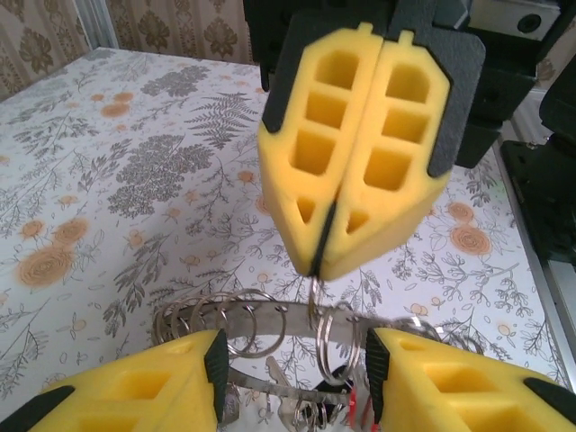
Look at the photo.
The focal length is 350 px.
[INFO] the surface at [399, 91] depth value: 97 millimetres
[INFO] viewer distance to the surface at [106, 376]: 66 millimetres
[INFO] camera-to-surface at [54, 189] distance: 383 millimetres
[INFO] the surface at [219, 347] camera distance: 83 millimetres
